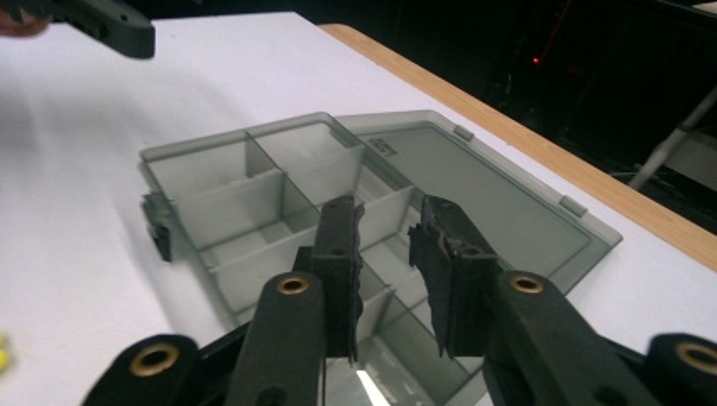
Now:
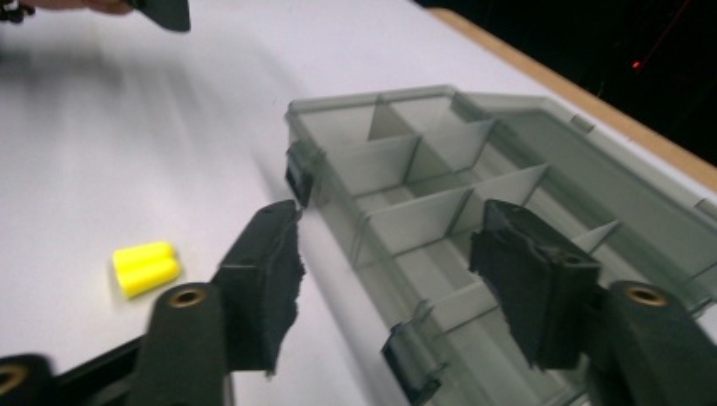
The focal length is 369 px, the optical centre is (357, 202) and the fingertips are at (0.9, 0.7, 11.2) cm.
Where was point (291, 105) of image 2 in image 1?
[143, 154]
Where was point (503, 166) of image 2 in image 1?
[381, 188]
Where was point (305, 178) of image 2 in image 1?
[160, 232]
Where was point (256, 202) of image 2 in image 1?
[115, 260]
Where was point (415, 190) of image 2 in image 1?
[291, 224]
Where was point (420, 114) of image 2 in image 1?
[294, 144]
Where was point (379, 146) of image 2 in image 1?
[243, 187]
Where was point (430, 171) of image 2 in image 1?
[299, 206]
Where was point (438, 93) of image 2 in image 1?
[313, 121]
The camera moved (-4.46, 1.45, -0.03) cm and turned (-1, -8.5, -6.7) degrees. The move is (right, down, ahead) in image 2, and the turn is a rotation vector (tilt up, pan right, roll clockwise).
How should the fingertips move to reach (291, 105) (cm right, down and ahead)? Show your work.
Same point in image 1: (143, 154)
Lens distortion: small
Corrected for the turn = (143, 154) rotated by (1, 8.5, 6.7) degrees = (217, 131)
Disparity in x = 217 - 291 = -74 px
Pixels from centre = 217 - 357 = -140 px
Depth = (focal length × move right - pixels from centre × move ahead) / disparity = (369 × (-4.46) - (-140) × (-0.03)) / (-74) = (-1645.74 - 4.2) / (-74) = -1649.94 / (-74) = 22.3 cm
Right of the camera = (x - centre x) × depth / focal length = (291 - 357) × 22.3 / 369 = -4.0 cm
Down from the camera = (y - centre y) × depth / focal length = (105 - 202) × 22.3 / 369 = -5.9 cm
From the fingertips = (right, down, depth) - fingertips = (-4.0, -5.9, 22.3) - (0.9, 0.7, 11.2) = (-4.9, -6.6, 11.1) cm
Between the fingers? no
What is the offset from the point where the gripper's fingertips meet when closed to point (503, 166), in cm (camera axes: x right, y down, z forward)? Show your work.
Same point in image 1: (381, 188)
Lens distortion: small
Corrected for the turn = (381, 188) rotated by (1, 8.5, 6.7) degrees = (439, 187)
Disparity in x = 439 - 503 = -64 px
Pixels from centre = 439 - 357 = 82 px
Depth = (focal length × move right - pixels from centre × move ahead) / disparity = (369 × (-4.46) - 82 × (-0.03)) / (-64) = (-1645.74 - (-2.46)) / (-64) = -1643.28 / (-64) = 25.7 cm
Right of the camera = (x - centre x) × depth / focal length = (503 - 357) × 25.7 / 369 = 10.2 cm
Down from the camera = (y - centre y) × depth / focal length = (166 - 202) × 25.7 / 369 = -2.5 cm
From the fingertips = (right, down, depth) - fingertips = (10.2, -2.5, 25.7) - (0.9, 0.7, 11.2) = (9.3, -3.2, 14.5) cm
Between the fingers? no
